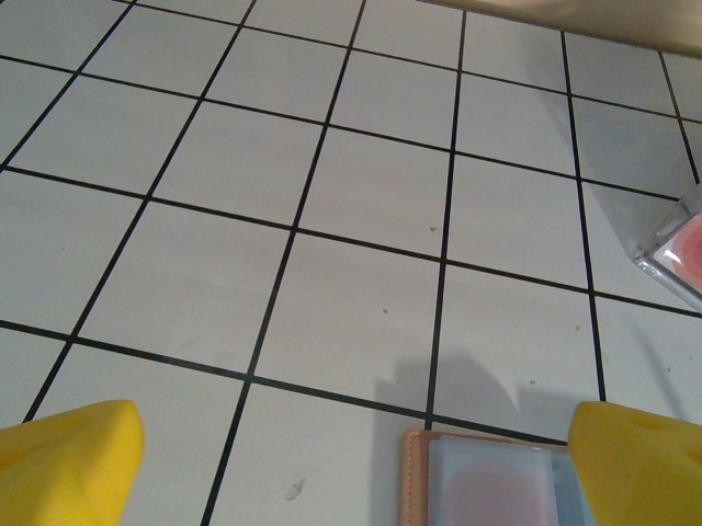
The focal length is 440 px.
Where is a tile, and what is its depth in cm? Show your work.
Position in the image: (378, 189)
Edges: (314, 177), (445, 205)
Size in pixels = sqrt((445 - 314)^2 + (205 - 177)^2) = 134 px
Physical size: about 9.5 cm
Distance from the camera = focal length * physical size / size in pixels = 440 * 9.5 / 134 = 31.2 cm
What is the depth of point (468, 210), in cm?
30.6
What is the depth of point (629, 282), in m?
0.290
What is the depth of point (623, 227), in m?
0.314
